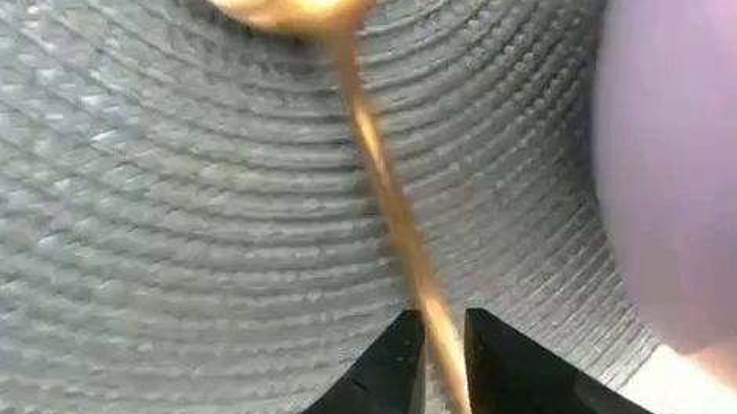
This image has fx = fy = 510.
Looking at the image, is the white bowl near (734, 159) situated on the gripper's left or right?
Hmm, right.

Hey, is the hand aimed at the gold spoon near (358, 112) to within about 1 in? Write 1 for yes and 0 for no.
0

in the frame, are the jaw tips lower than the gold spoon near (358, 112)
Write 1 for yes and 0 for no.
1.

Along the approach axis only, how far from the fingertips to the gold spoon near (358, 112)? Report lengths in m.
Around 0.018 m forward.

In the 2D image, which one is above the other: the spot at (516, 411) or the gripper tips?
In the 2D image, the gripper tips are above the spot at (516, 411).

